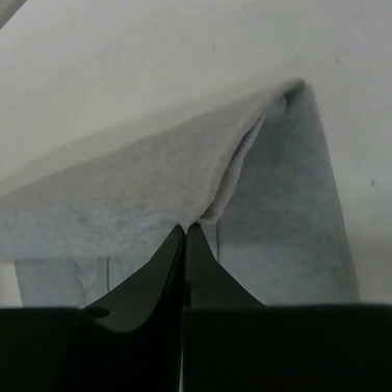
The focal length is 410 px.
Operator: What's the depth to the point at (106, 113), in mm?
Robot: About 368 mm.
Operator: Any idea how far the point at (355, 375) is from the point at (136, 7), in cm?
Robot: About 34.6 cm.
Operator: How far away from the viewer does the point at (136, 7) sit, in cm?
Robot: About 32.8 cm.
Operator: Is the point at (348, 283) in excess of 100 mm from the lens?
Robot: Yes.
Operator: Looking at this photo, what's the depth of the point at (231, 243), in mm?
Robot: About 279 mm.
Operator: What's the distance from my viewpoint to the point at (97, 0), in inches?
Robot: About 14.2 in.
